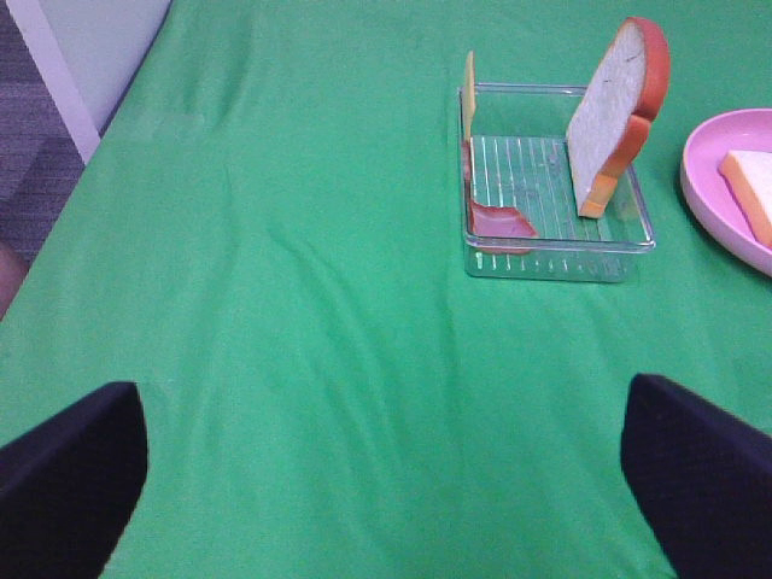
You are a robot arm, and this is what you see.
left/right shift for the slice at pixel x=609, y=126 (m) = right by 0.179
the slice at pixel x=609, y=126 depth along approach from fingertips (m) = 0.363
